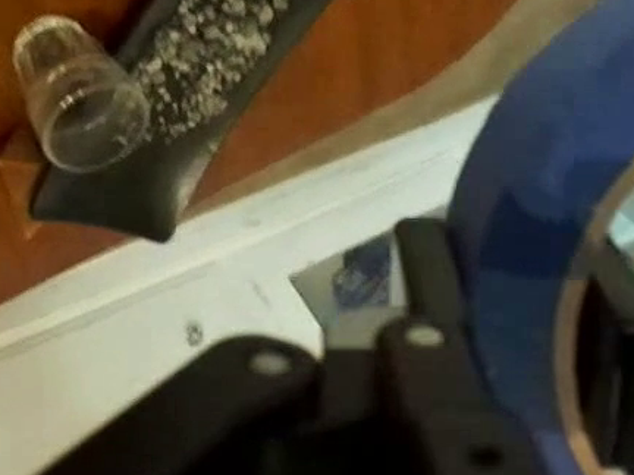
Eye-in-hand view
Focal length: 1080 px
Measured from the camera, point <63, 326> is 188.5 centimetres away.
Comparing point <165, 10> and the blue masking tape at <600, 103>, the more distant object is point <165, 10>.
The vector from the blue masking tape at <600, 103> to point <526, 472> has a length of 6.6 centimetres.
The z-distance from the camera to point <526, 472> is 9.6 centimetres.
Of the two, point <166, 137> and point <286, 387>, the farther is point <166, 137>.
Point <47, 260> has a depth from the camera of 63.9 centimetres.
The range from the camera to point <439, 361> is 12.3 centimetres.
